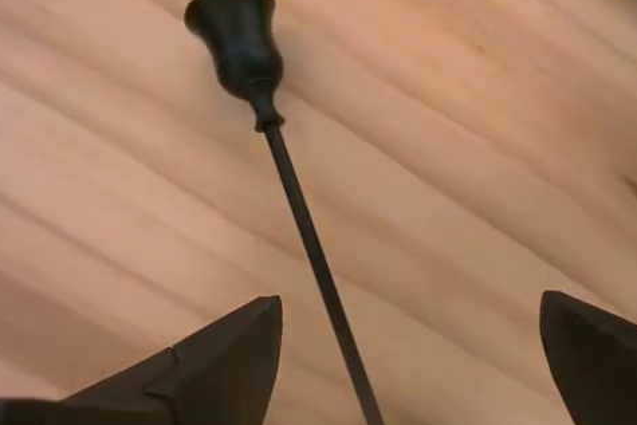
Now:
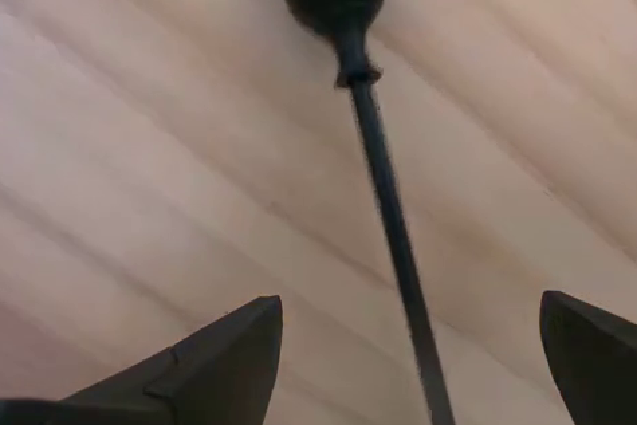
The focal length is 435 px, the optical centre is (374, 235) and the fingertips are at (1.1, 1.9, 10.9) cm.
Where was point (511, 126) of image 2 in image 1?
[400, 147]
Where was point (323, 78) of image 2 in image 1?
[252, 124]
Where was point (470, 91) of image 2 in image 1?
[363, 123]
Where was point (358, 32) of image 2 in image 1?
[266, 95]
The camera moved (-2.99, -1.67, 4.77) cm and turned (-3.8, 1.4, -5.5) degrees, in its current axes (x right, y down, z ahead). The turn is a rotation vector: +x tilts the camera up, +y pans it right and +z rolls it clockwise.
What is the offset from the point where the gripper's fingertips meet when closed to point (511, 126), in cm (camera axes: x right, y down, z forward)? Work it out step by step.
In image 1: (400, 147)
Lens distortion: small
Corrected for the turn = (400, 147) rotated by (3.8, -1.4, 5.5) degrees = (400, 119)
Disparity in x = 400 - 511 = -111 px
Pixels from centre = 400 - 374 = 26 px
Depth = (focal length * move right - pixels from centre * move ahead) / disparity = (435 * (-2.99) - 26 * 4.77) / (-111) = (-1300.65 - 124.02) / (-111) = -1424.67 / (-111) = 12.8 cm
Right of the camera = (x - centre x) * depth / focal length = (511 - 374) * 12.8 / 435 = 4.0 cm
Down from the camera = (y - centre y) * depth / focal length = (126 - 235) * 12.8 / 435 = -3.2 cm
From the fingertips = (right, down, depth) - fingertips = (4.0, -3.2, 12.8) - (1.1, 1.9, 10.9) = (2.9, -5.1, 1.9) cm
Between the fingers? no
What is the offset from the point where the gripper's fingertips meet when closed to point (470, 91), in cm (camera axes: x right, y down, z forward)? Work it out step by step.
In image 1: (363, 123)
Lens distortion: small
Corrected for the turn = (363, 123) rotated by (3.8, -1.4, 5.5) degrees = (364, 91)
Disparity in x = 364 - 470 = -106 px
Pixels from centre = 364 - 374 = -10 px
Depth = (focal length * move right - pixels from centre * move ahead) / disparity = (435 * (-2.99) - (-10) * 4.77) / (-106) = (-1300.65 - (-47.7)) / (-106) = -1252.95 / (-106) = 11.8 cm
Right of the camera = (x - centre x) * depth / focal length = (470 - 374) * 11.8 / 435 = 2.6 cm
Down from the camera = (y - centre y) * depth / focal length = (91 - 235) * 11.8 / 435 = -3.9 cm
From the fingertips = (right, down, depth) - fingertips = (2.6, -3.9, 11.8) - (1.1, 1.9, 10.9) = (1.5, -5.8, 0.9) cm
Between the fingers? no
